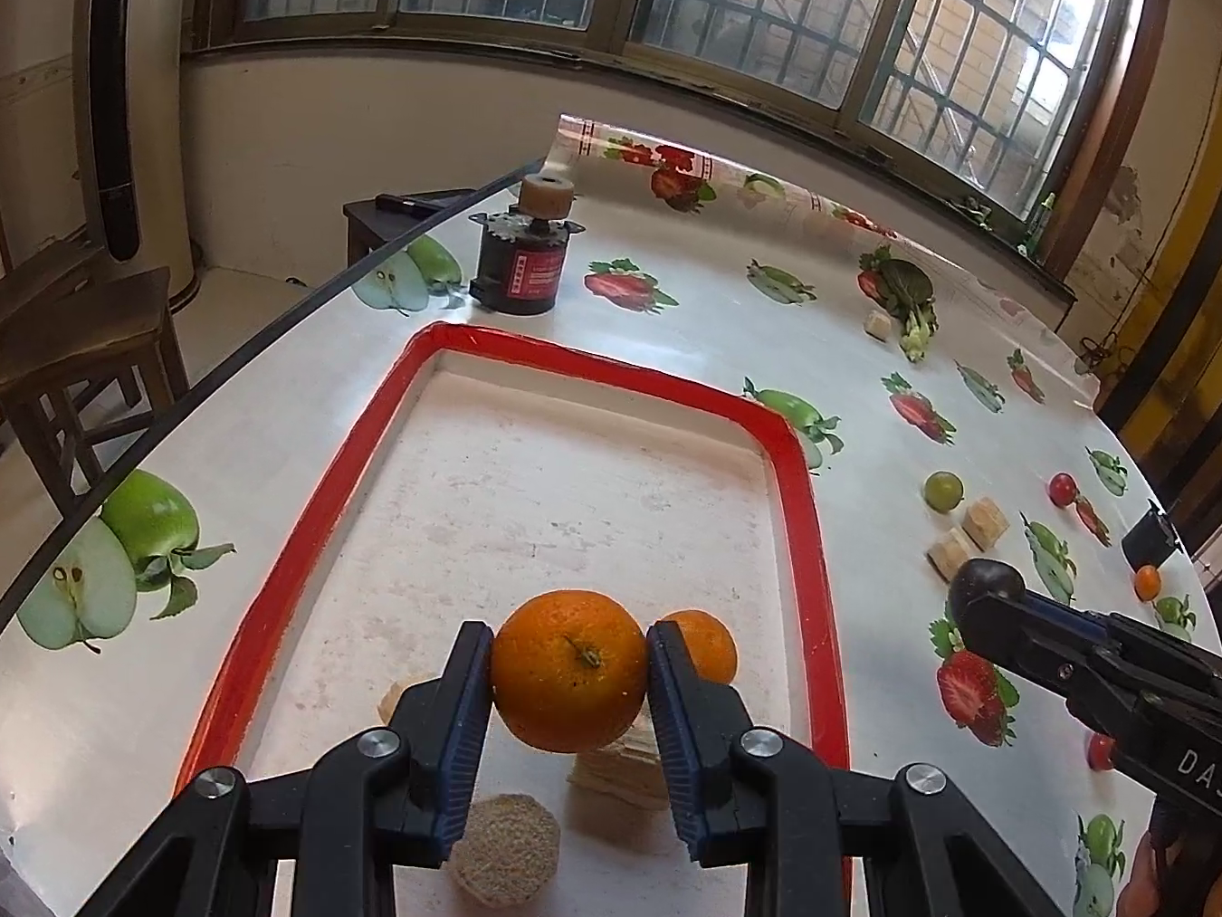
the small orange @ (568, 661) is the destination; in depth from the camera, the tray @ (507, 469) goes closer
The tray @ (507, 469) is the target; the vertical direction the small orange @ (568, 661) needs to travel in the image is up.
